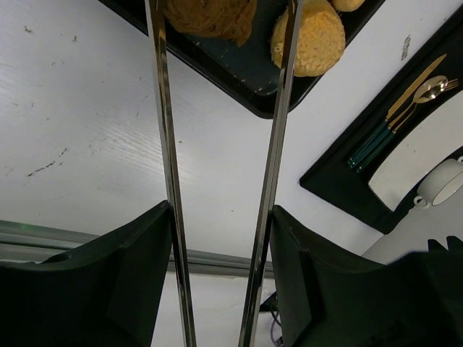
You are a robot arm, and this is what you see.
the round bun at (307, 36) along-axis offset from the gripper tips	156 millimeters
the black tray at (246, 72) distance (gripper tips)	167 millimeters
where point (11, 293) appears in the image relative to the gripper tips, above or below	Below
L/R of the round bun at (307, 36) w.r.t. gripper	Right
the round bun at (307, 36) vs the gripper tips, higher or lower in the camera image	Higher
